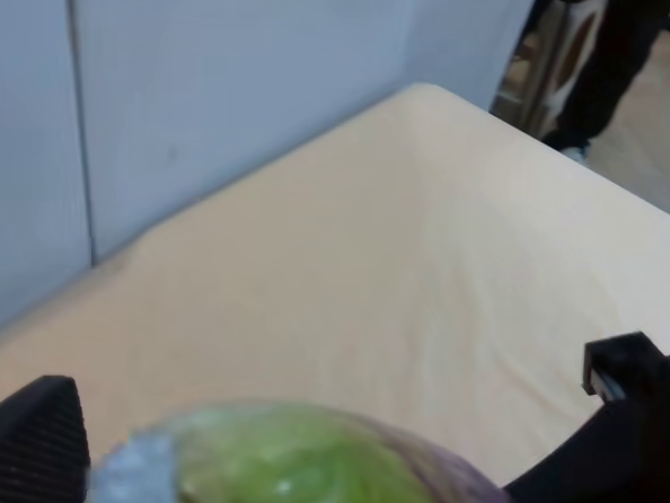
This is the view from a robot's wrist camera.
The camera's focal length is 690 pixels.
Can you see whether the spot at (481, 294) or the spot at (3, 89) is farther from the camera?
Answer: The spot at (481, 294).
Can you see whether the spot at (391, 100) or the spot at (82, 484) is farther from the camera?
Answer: The spot at (391, 100).
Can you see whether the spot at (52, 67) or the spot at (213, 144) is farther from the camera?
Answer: The spot at (213, 144).
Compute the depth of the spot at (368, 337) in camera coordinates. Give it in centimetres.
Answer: 48.2cm.
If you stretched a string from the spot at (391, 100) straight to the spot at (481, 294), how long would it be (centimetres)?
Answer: 26.0cm.
